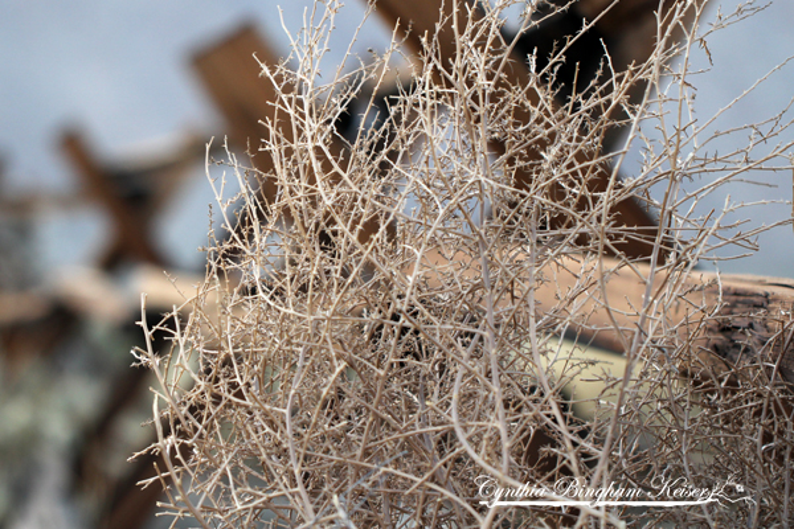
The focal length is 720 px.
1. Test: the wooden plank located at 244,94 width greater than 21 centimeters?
no
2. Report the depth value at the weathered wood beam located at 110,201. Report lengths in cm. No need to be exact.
227
